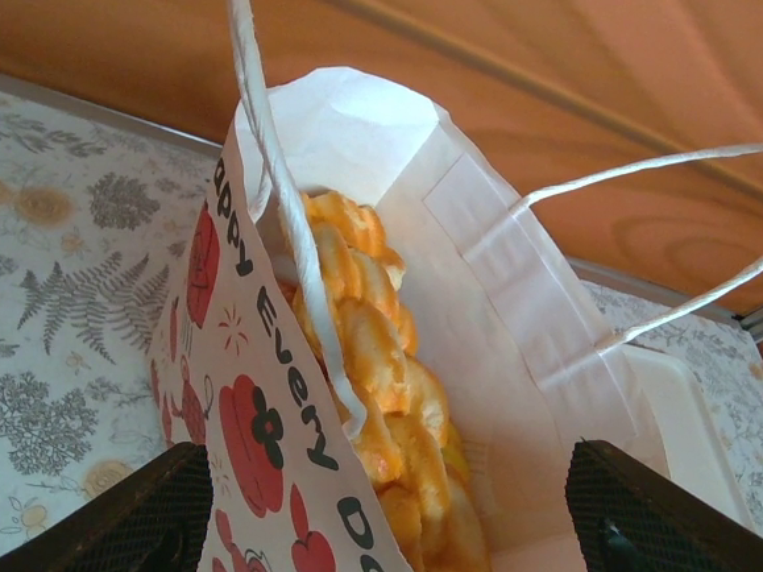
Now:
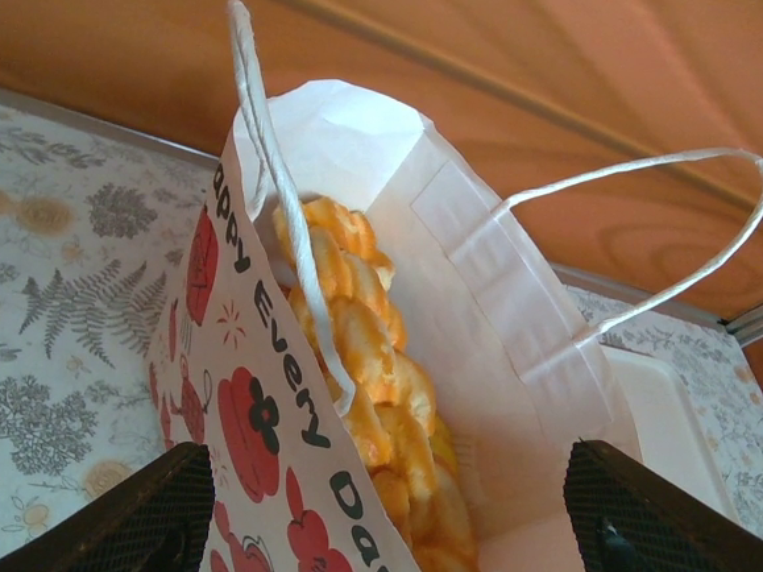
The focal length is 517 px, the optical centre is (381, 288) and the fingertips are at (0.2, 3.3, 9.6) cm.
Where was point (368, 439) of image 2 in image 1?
[378, 454]
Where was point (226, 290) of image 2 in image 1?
[227, 293]
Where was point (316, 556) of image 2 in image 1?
out of view
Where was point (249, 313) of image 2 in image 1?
[252, 319]
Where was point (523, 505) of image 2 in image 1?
[539, 518]
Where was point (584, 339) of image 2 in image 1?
[607, 347]
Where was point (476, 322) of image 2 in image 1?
[491, 324]
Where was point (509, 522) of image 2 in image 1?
[524, 536]
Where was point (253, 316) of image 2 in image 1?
[256, 323]
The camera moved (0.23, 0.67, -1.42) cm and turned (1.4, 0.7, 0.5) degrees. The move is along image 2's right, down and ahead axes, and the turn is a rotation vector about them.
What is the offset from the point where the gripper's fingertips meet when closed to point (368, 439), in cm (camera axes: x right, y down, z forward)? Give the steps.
Same point in image 1: (378, 454)
Lens distortion: small
Corrected for the turn = (378, 454) rotated by (-1.4, -0.7, -0.5) degrees = (373, 468)
Parallax in y = 468 - 439 = 29 px
Pixels from centre = 468 - 288 = 180 px
Depth = (focal length * move down - pixels from centre * move ahead) / parallax = (517 * 0.67 - 180 * (-1.42)) / 29 = (346.39 - (-255.6)) / 29 = 601.99 / 29 = 20.8 cm
Right of the camera = (x - centre x) * depth / focal length = (368 - 381) * 20.8 / 517 = -0.5 cm
Down from the camera = (y - centre y) * depth / focal length = (439 - 288) * 20.8 / 517 = 6.1 cm
Offset = (right, down, depth) - fingertips = (-0.5, 6.1, 20.8) - (0.2, 3.3, 9.6) = (-0.7, 2.8, 11.2) cm
Between the fingers? no
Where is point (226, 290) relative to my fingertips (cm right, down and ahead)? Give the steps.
Same point in image 1: (227, 293)
Lens distortion: small
Corrected for the turn = (227, 293) rotated by (-1.4, -0.7, -0.5) degrees = (220, 307)
Parallax in y = 307 - 290 = 17 px
Pixels from centre = 307 - 288 = 19 px
Depth = (focal length * move down - pixels from centre * move ahead) / parallax = (517 * 0.67 - 19 * (-1.42)) / 17 = (346.39 - (-26.98)) / 17 = 373.37 / 17 = 22.0 cm
Right of the camera = (x - centre x) * depth / focal length = (226 - 381) * 22.0 / 517 = -6.6 cm
Down from the camera = (y - centre y) * depth / focal length = (290 - 288) * 22.0 / 517 = 0.1 cm
Offset = (right, down, depth) - fingertips = (-6.6, 0.1, 22.0) - (0.2, 3.3, 9.6) = (-6.8, -3.2, 12.4) cm
Between the fingers? no
